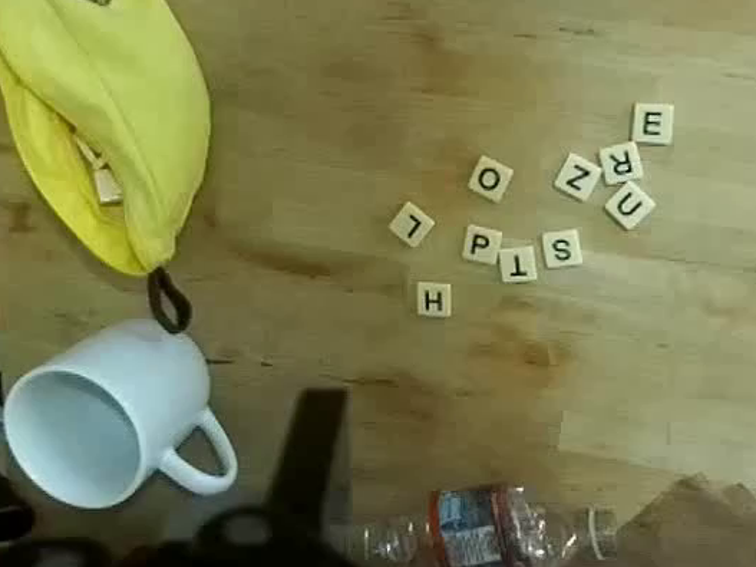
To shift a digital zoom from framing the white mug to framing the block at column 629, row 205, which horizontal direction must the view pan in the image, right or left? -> right
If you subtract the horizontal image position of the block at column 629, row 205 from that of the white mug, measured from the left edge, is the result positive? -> no
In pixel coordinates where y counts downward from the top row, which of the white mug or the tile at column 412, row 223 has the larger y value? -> the white mug
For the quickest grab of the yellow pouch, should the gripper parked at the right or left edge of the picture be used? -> left
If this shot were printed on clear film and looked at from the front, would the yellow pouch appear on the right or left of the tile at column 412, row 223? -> left
